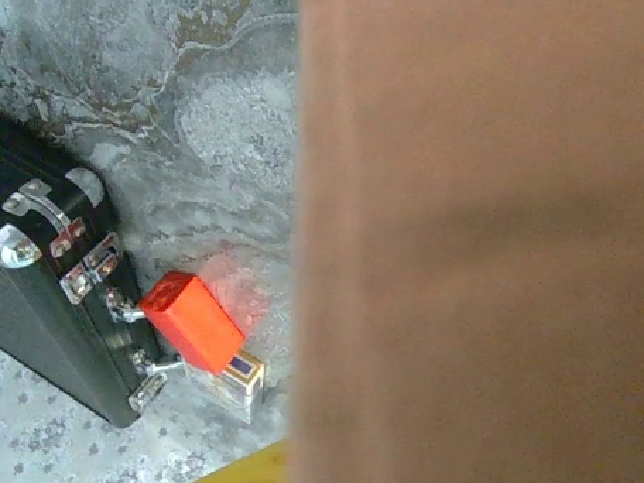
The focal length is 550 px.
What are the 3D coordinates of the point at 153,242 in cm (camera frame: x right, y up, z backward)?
(-9.9, 0.0, -32.7)

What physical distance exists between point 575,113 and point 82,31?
187 mm

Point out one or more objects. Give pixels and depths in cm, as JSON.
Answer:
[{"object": "small red block", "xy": [192, 321], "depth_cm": 32.6}]

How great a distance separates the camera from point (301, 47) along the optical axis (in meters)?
0.160

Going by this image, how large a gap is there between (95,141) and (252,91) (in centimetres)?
12.3

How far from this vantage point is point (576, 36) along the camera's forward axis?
0.367 ft

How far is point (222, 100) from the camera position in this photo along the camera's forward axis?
20.1 centimetres

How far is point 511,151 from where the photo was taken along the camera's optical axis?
11.6cm

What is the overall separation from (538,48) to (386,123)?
0.037 m

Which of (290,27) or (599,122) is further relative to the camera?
(290,27)

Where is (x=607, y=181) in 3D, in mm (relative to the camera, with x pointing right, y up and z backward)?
(57, 12, -108)

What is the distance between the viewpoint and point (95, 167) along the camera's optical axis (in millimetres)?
295

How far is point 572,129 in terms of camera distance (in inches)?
4.41

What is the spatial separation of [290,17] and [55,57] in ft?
0.438

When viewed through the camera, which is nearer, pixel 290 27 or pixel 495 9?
pixel 495 9

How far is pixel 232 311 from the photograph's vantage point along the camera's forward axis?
1.110 ft

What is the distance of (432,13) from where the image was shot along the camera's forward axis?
0.414 ft

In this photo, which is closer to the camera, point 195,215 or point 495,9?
point 495,9
